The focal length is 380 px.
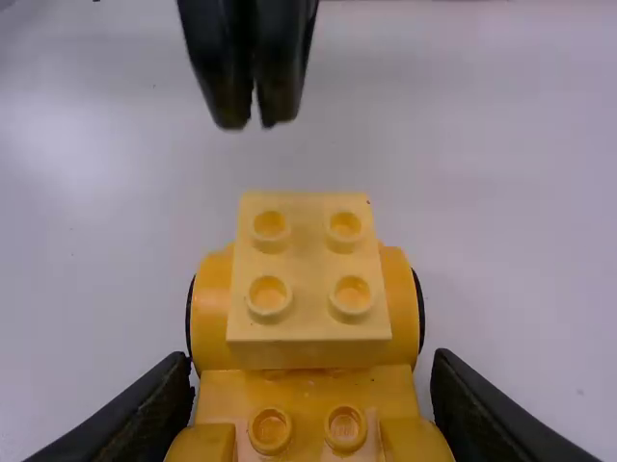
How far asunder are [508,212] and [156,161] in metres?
0.156

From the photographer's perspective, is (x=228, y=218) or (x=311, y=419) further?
(x=228, y=218)

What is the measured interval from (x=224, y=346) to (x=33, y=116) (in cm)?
19.3

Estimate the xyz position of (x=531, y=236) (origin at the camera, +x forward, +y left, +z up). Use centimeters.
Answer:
(14.4, -8.5, 0.0)

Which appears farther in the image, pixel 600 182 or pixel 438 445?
pixel 600 182

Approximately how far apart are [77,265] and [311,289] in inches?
4.08

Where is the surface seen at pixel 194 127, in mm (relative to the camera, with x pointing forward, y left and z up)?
(193, 59, 55)

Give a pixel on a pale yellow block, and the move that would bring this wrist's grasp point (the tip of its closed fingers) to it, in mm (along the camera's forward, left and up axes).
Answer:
[308, 322], offset (-18, 1, 17)

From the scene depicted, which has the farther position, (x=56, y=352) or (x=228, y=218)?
(x=228, y=218)

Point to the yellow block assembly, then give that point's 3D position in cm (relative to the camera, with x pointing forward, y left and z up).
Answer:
(308, 350), at (7.9, 0.0, -2.4)

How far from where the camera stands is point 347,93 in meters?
0.212

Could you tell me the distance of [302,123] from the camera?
19.4 centimetres

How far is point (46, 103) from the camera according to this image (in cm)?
21.0

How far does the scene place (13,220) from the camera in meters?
0.153

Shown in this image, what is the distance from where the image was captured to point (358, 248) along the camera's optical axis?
87mm

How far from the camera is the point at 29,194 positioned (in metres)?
0.163

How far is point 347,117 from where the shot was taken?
0.196 m

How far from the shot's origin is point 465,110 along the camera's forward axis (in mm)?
200

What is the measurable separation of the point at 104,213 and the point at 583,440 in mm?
179
